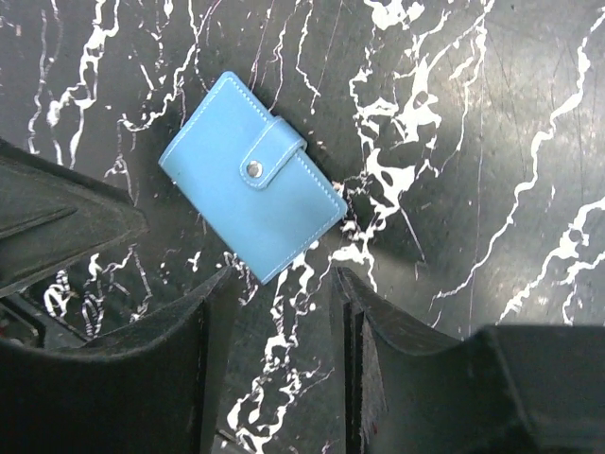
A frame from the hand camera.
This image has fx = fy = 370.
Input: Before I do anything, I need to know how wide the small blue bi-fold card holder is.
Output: 4.0 in
